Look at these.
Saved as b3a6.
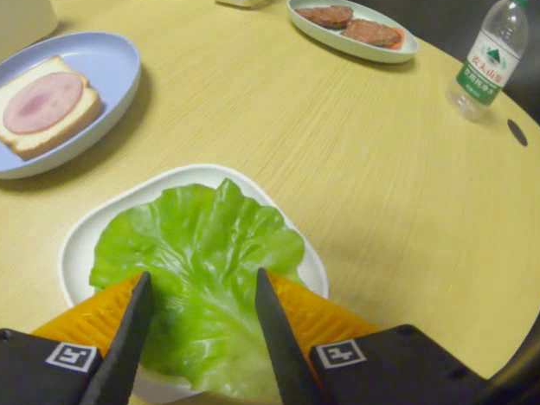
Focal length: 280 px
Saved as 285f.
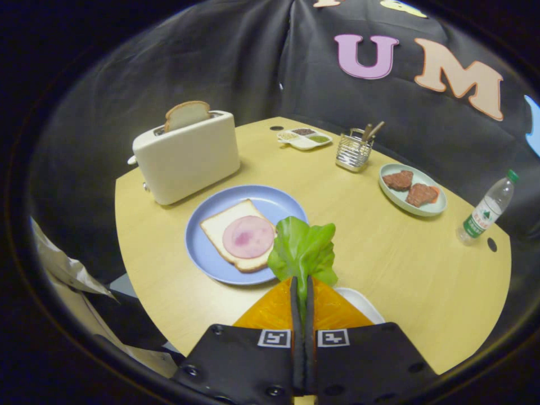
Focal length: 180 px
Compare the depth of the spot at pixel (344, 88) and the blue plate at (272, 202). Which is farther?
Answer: spot at pixel (344, 88)
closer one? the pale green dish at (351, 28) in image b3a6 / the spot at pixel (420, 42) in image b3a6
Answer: pale green dish at (351, 28) in image b3a6
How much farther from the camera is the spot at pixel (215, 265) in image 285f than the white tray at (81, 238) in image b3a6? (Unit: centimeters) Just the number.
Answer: 9.8
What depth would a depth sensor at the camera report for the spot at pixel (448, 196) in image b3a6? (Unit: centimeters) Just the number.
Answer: 23.1
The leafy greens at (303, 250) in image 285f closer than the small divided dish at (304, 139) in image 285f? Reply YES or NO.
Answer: YES
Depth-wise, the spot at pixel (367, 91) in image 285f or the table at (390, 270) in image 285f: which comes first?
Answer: table at (390, 270) in image 285f
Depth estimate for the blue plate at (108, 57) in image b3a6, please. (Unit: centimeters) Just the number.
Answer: 22.2
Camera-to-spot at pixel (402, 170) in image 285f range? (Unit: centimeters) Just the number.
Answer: 41.9
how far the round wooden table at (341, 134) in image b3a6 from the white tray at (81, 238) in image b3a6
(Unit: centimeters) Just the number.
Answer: 23.1
